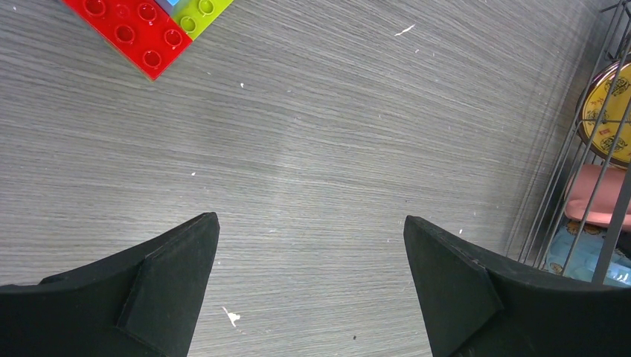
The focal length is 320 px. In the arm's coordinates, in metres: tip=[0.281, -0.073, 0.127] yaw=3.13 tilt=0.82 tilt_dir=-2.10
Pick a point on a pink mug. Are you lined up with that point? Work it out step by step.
Pink mug: pixel (599, 217)
Going straight down, the gripper lands at: (241, 178)
Gap right in the image ≈ 0.411 m
Gap up in the image ≈ -0.069 m
Image right, in the arm's axes = (cos(yaw), sin(yaw)) = (cos(3.13), sin(3.13)) = (-1.000, 0.012)
Image up, in the arm's axes = (-sin(yaw), cos(yaw)) = (-0.012, -1.000)
Move = gap right × image right + gap up × image up = 0.411 × (-1.000, 0.012) + (-0.069) × (-0.012, -1.000) = (-0.410, 0.074) m
New position = tip + move = (0.281, -0.073) + (-0.410, 0.074) = (-0.129, 0.001) m
Distance to move = √((-0.410)² + 0.074²) = 0.417 m
Lined up (within 0.02 m)? 0.417 ≥ 0.02, so no
